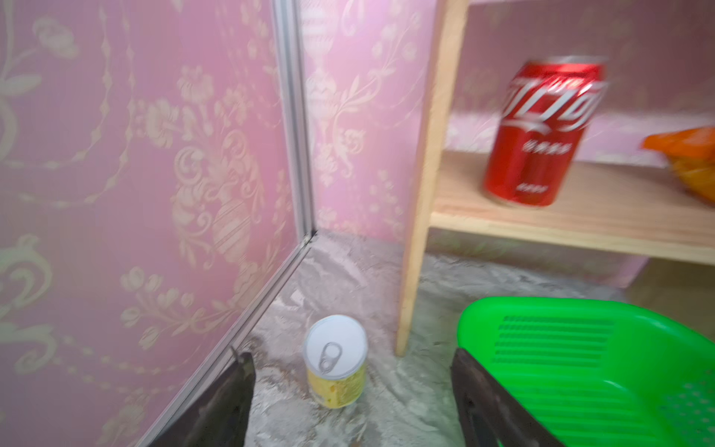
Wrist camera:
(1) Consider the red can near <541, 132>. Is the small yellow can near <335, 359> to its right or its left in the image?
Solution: left
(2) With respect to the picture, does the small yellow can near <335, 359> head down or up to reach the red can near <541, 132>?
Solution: up
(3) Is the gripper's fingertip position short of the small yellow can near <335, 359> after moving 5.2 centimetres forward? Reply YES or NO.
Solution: YES
